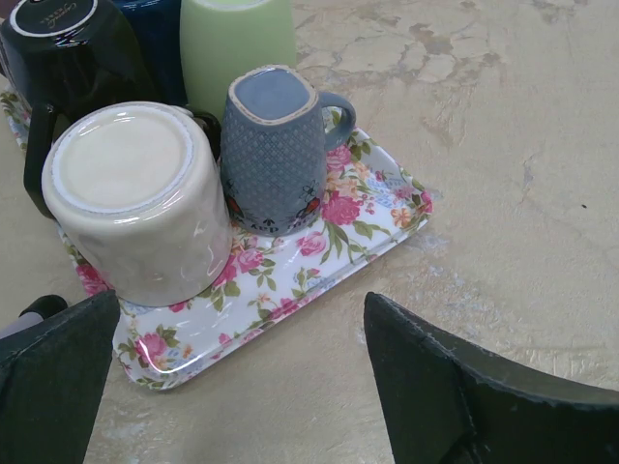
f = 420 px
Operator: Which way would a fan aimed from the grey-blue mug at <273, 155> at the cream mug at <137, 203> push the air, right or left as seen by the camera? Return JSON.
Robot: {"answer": "left"}
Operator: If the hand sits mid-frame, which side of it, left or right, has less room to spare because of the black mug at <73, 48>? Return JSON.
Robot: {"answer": "left"}
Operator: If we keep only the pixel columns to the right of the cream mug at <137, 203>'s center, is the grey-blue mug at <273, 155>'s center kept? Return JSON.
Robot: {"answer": "yes"}
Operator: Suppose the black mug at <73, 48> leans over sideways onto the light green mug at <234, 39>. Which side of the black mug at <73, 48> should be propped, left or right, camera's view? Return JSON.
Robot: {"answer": "right"}
